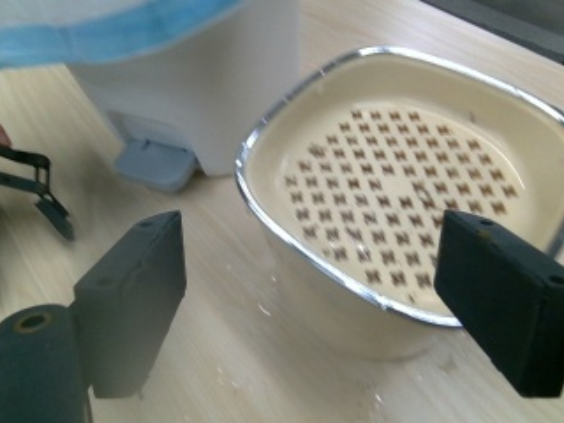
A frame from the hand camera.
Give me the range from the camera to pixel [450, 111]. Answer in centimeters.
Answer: About 22.5 centimeters.
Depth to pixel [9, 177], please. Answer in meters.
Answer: About 0.291 meters.
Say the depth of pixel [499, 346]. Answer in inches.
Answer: About 3.1 inches.
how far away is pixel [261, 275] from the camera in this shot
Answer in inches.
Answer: About 11.5 inches.
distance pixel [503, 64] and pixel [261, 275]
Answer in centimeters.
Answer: About 34.0 centimeters.
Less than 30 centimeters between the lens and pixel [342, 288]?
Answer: Yes.
